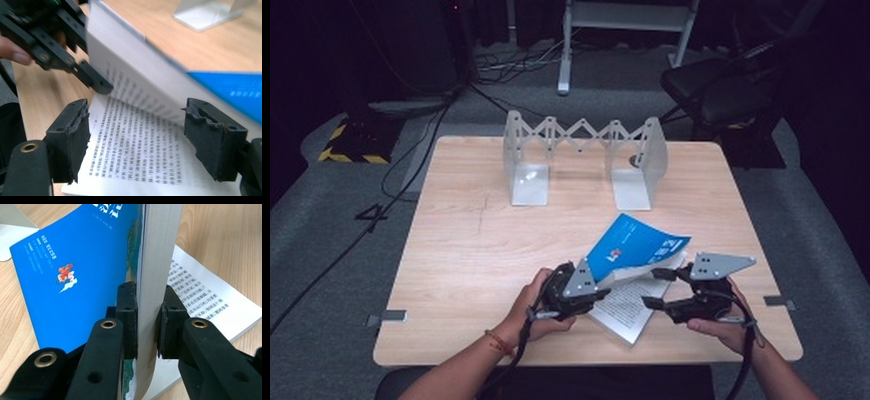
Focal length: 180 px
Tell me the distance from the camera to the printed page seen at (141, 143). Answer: 21.0 cm.
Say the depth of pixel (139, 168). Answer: 19.0 cm.
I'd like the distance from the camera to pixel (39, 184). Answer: 4.8 cm.
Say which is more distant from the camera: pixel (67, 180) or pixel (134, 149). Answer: Pixel (134, 149).
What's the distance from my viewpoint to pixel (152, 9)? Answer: 45.3 cm.
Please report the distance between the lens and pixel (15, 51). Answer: 16.0 cm.
